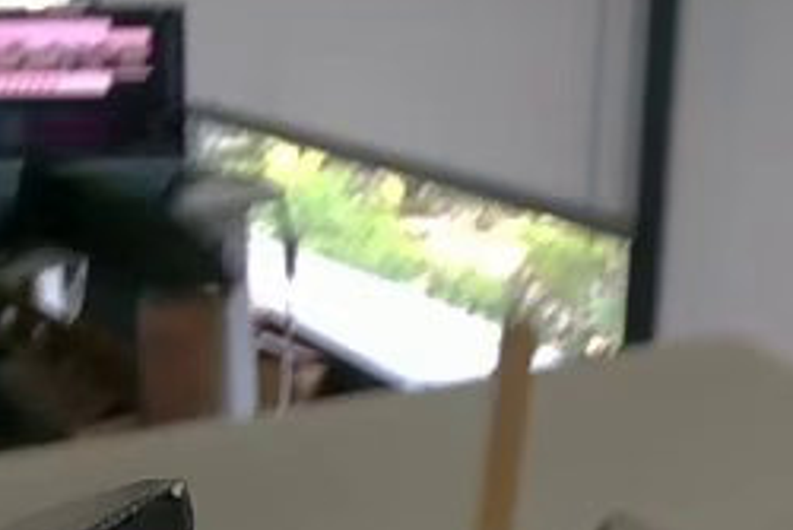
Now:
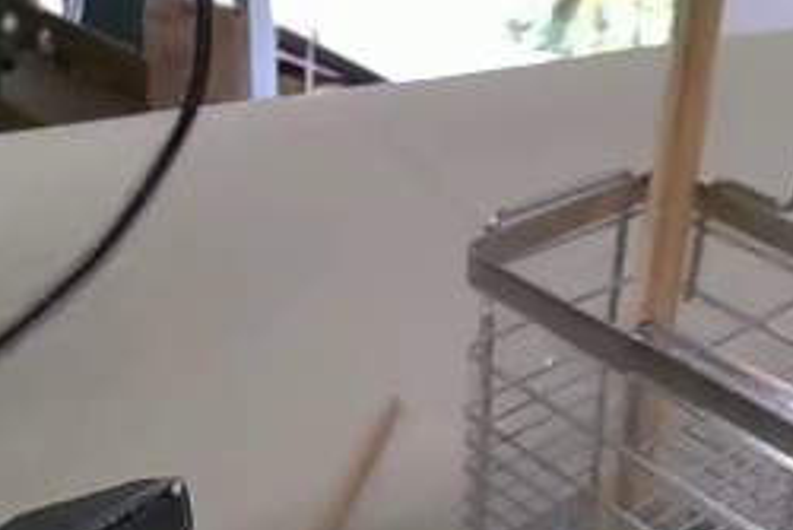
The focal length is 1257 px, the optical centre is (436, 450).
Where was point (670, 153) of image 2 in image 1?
out of view
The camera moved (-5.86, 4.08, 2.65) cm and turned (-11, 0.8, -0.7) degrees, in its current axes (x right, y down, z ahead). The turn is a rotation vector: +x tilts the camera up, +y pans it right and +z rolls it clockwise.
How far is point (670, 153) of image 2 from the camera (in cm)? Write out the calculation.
Same point in image 1: out of view, so can't triangulate
Estimated depth ≈ 34.8 cm
